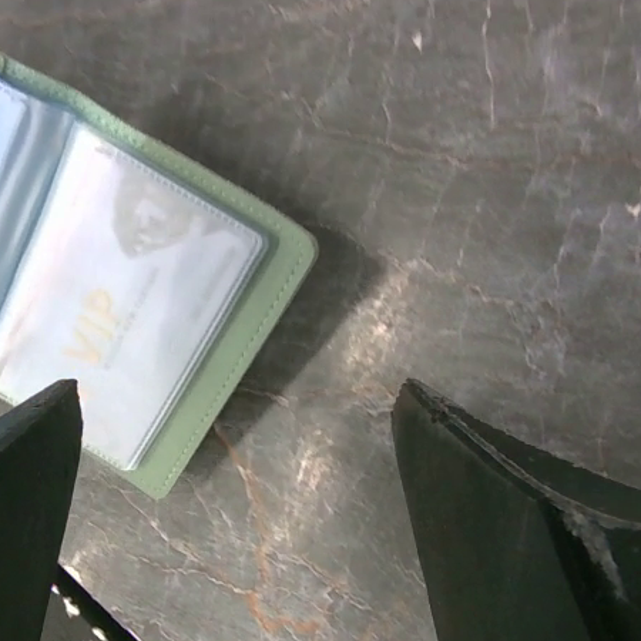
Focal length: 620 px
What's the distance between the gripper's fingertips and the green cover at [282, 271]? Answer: 4.1 centimeters
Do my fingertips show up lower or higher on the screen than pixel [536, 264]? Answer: lower
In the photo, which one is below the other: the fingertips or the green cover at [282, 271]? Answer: the fingertips
